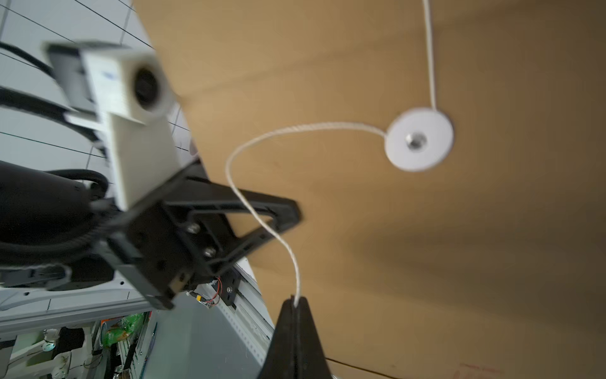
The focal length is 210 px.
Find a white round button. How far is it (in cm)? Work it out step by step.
Position in the image: (419, 138)
Edges: (419, 108), (419, 171)
Size in pixels = 171 - 108 = 63 px
Physical size: about 2.5 cm
Depth = focal length * physical size / size in pixels = 210 * 2.5 / 63 = 8.3 cm
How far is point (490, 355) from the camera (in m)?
0.13
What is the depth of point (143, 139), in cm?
13.0
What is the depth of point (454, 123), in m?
0.08
